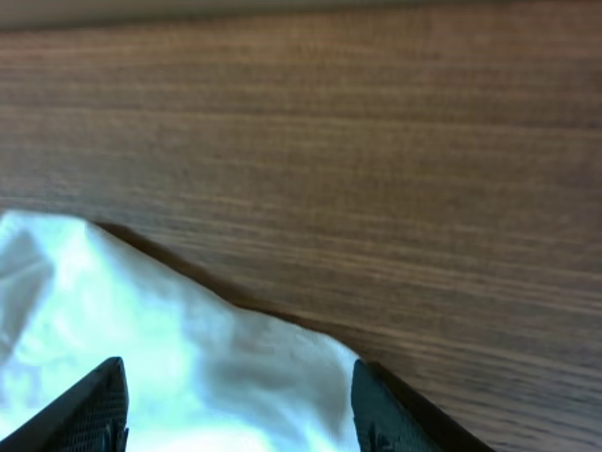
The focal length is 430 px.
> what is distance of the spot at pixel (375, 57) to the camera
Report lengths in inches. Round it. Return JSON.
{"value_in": 6}
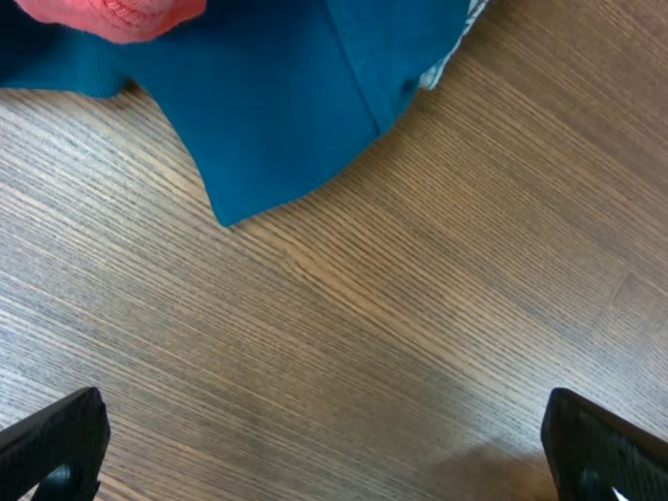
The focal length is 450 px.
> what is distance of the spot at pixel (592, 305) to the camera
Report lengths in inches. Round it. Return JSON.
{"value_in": 10}
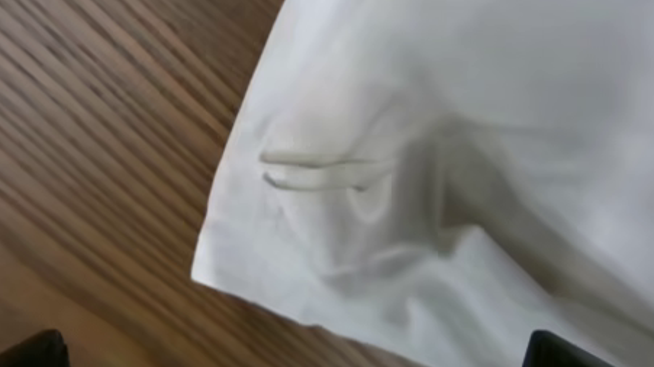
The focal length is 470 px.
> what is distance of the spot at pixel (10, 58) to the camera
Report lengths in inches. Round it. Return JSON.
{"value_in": 6}
